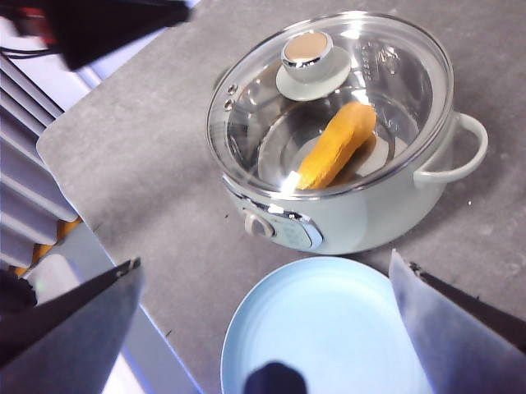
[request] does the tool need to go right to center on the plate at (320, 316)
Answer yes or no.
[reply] Yes
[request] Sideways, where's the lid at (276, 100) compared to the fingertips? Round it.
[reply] 1 cm to the right
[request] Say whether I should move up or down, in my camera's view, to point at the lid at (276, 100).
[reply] Up
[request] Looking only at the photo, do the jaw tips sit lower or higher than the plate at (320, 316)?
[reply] Higher
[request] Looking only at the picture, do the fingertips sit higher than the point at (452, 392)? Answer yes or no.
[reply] Yes
